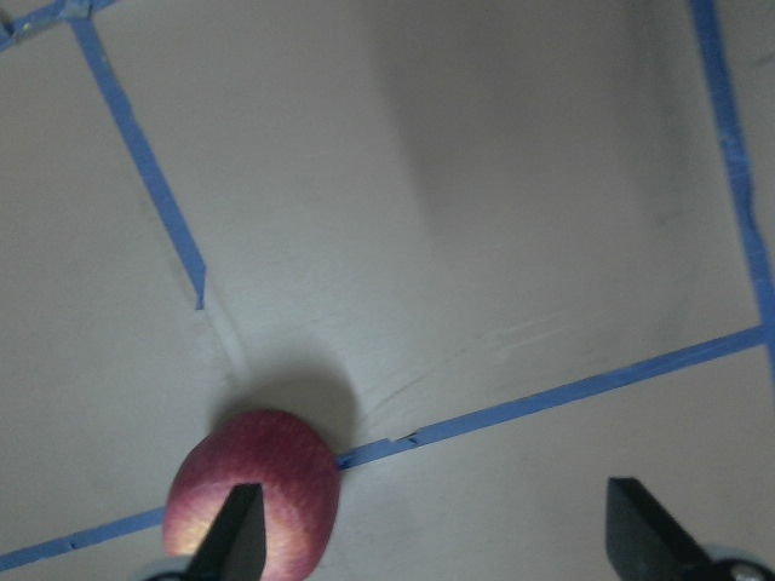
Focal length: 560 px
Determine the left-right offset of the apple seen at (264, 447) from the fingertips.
Roughly 6.6cm left for the apple seen at (264, 447).

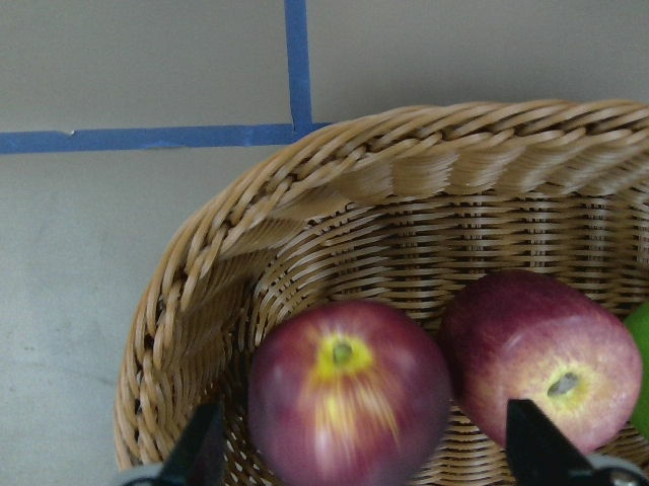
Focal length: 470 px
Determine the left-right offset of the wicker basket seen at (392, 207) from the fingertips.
Roughly 2.0cm right for the wicker basket seen at (392, 207).

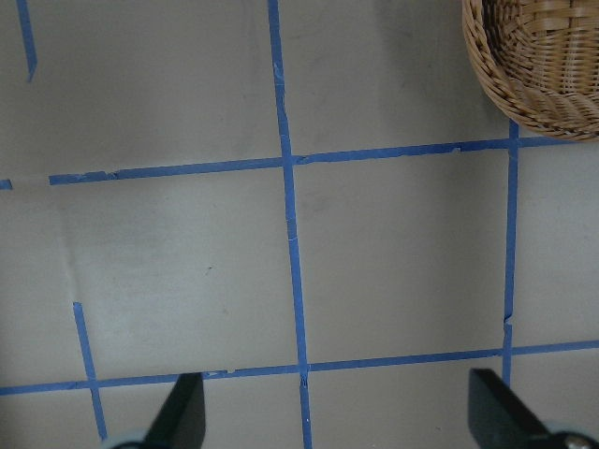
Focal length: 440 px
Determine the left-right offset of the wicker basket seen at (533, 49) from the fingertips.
Roughly 21.3cm right for the wicker basket seen at (533, 49).

